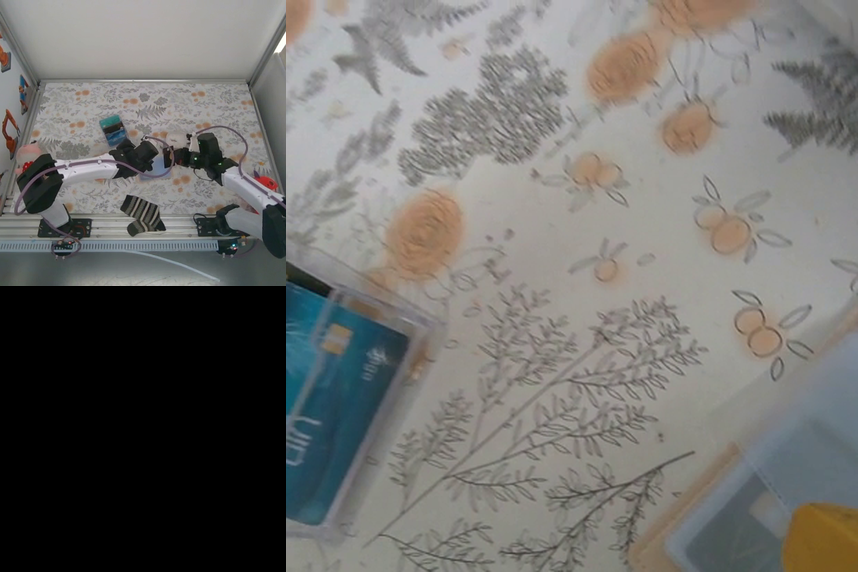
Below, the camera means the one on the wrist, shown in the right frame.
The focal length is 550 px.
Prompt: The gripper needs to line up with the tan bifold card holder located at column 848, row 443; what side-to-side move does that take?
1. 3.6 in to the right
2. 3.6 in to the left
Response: 1

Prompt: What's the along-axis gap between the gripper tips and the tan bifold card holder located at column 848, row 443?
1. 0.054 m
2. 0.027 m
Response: 1

